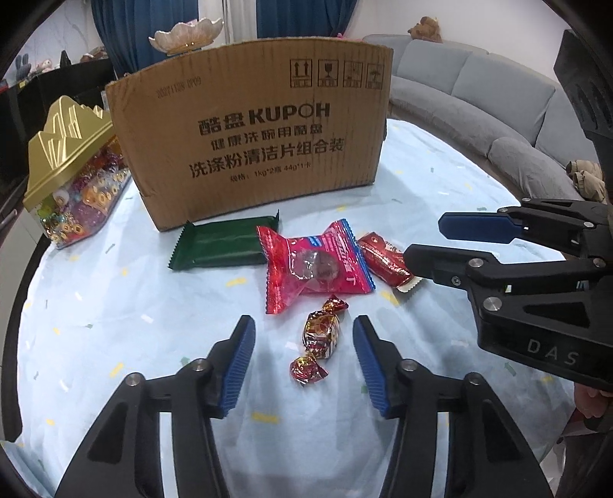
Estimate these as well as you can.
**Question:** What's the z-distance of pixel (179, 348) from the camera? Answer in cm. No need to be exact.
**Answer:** approx. 13 centimeters

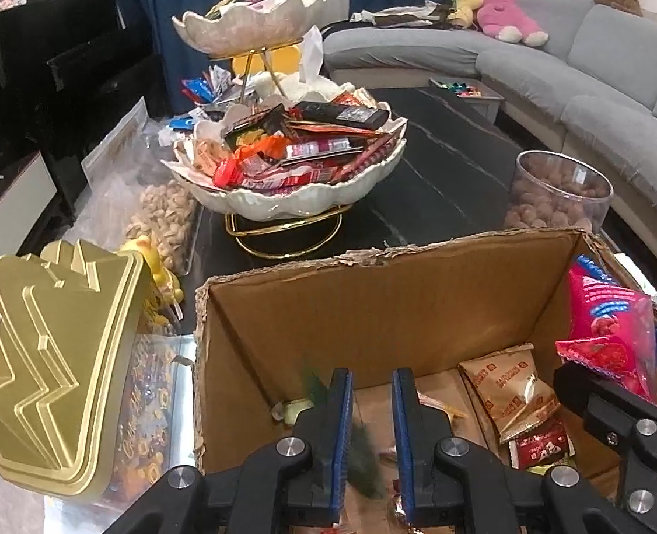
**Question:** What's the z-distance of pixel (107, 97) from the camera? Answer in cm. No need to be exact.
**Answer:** approx. 136 centimeters

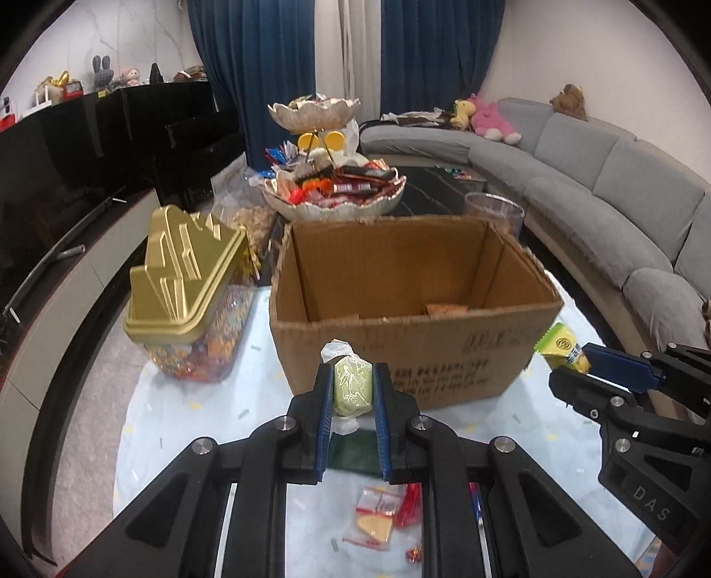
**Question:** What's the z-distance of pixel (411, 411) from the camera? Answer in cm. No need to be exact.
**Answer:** approx. 9 centimeters

